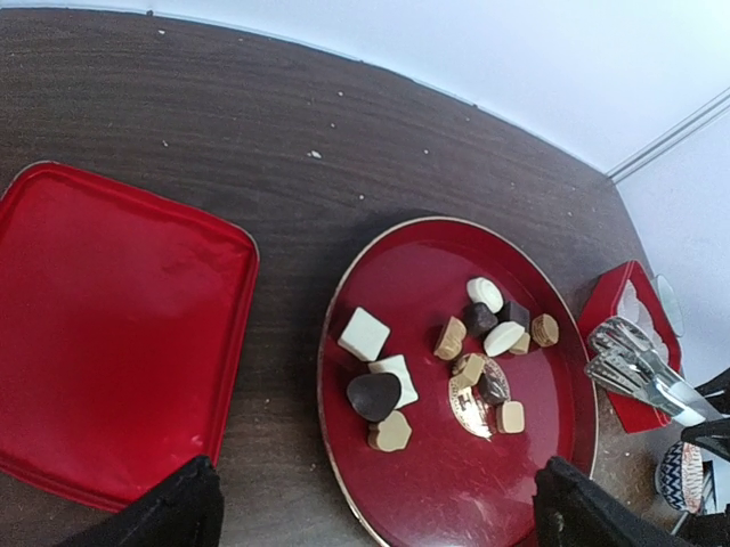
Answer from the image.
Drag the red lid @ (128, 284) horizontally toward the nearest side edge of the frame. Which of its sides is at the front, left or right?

left

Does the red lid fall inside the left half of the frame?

yes

